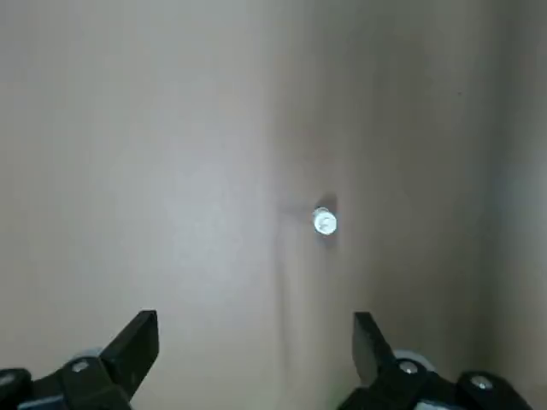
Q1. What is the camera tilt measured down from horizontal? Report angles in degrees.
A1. 78

